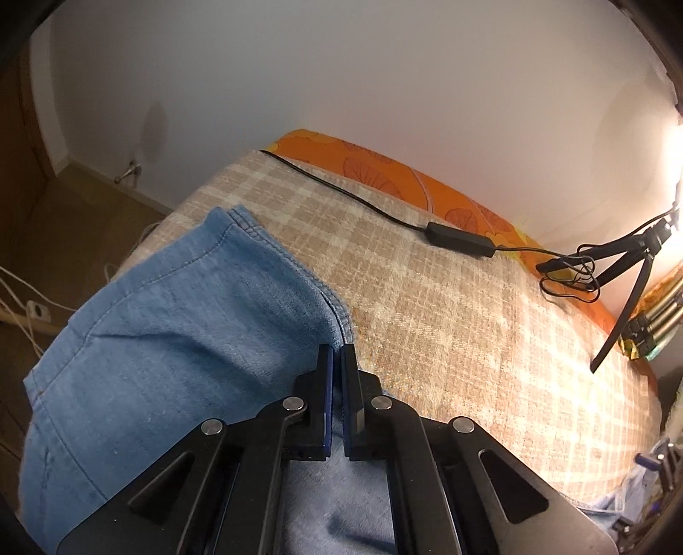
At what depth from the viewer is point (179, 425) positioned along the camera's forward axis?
0.103m

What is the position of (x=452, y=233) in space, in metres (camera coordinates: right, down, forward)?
(0.102, -0.047, 0.221)

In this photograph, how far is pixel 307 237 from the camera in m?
0.192

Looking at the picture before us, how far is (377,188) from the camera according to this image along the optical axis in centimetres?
25.1

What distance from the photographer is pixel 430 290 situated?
19.2cm

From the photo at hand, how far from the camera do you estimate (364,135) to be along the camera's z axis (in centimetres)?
28.1

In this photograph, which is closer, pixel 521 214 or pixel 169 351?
pixel 169 351

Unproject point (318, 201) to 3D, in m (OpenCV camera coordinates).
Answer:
(-0.018, -0.072, 0.217)

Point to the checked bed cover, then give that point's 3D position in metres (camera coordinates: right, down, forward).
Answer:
[448, 299], at (0.084, 0.010, 0.192)

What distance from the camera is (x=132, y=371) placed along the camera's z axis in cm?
10.8

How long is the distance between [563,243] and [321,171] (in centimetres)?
32.4

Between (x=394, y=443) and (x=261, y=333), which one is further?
(x=261, y=333)

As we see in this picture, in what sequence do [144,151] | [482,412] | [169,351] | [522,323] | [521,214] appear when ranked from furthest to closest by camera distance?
[144,151] > [521,214] > [522,323] > [482,412] > [169,351]

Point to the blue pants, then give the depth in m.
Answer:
[170,333], 0.126 m

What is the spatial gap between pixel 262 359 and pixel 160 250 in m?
0.108

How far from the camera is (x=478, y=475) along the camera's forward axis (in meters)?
0.045

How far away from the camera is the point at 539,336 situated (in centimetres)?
19.7

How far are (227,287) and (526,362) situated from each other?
236 mm

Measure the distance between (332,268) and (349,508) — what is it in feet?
0.489
